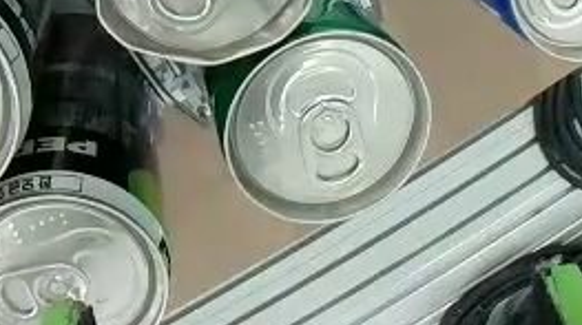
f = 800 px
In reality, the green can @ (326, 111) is 4.9 cm wide.
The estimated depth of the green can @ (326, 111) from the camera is 18.8 cm.
